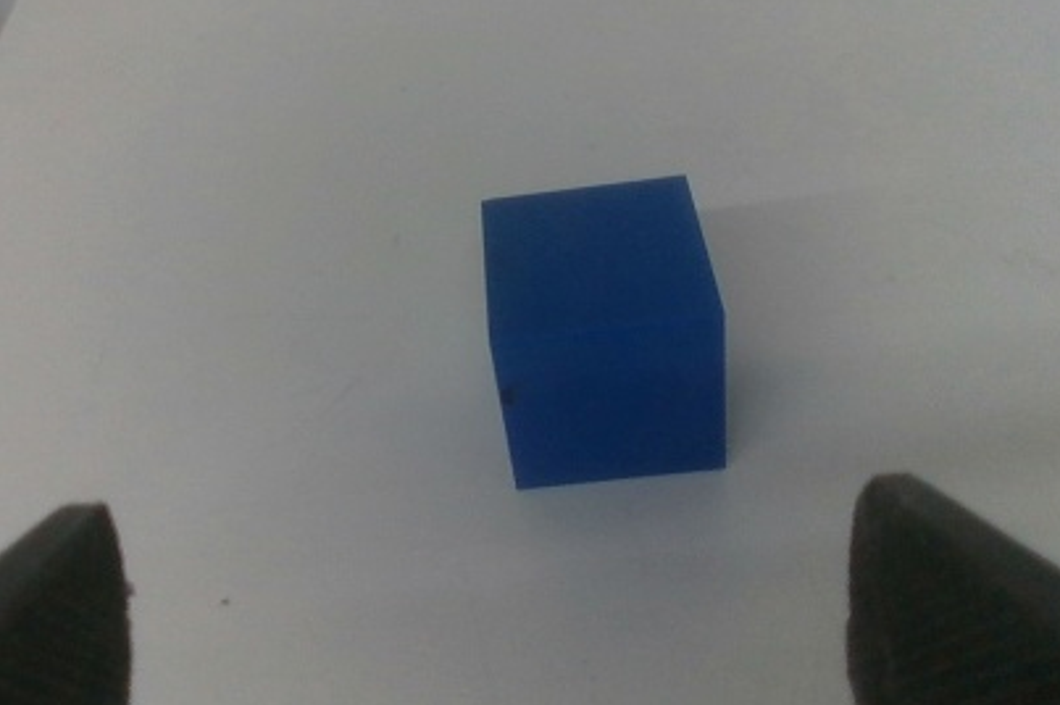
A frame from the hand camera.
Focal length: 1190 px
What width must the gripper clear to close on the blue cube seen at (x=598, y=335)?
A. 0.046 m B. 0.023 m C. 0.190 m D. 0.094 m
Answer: A
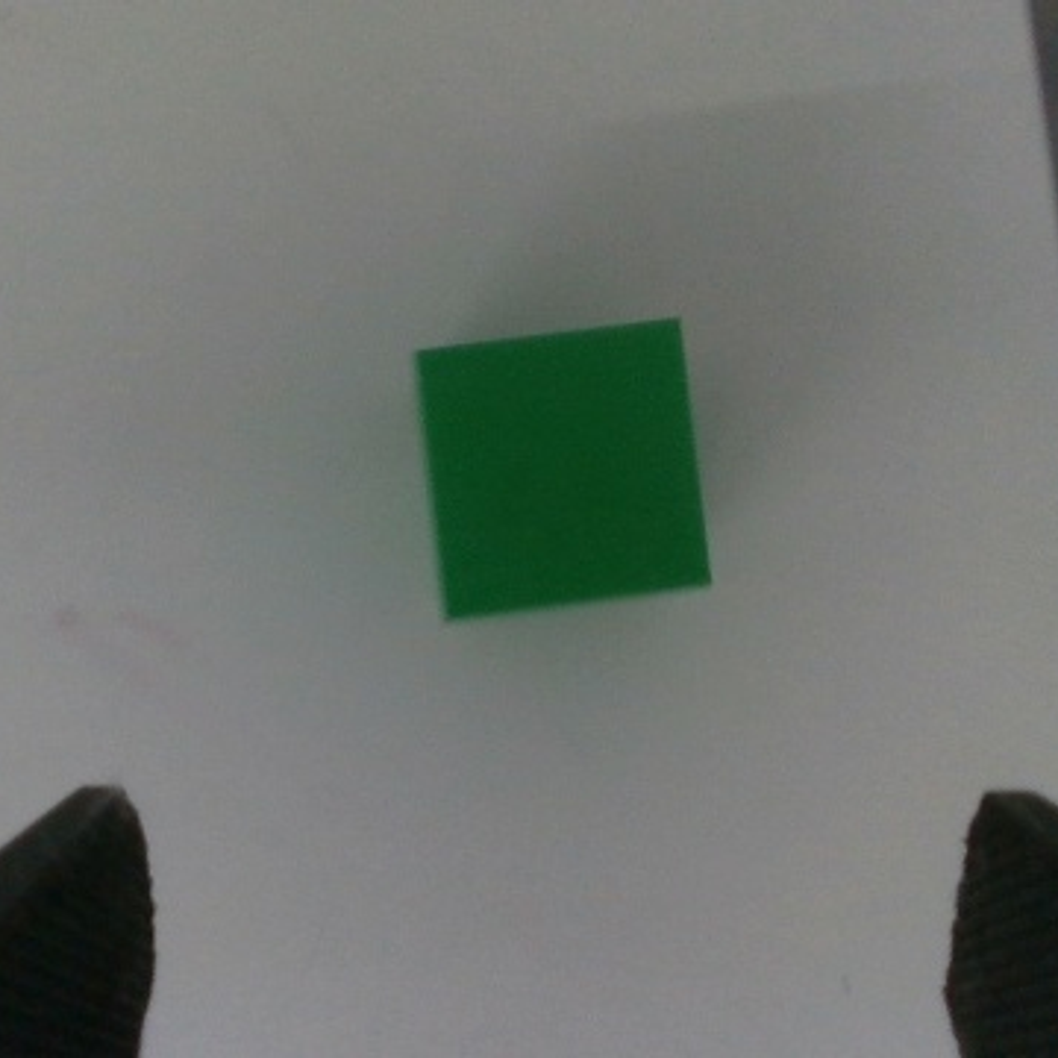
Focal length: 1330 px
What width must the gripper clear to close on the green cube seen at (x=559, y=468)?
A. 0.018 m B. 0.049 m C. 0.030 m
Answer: B
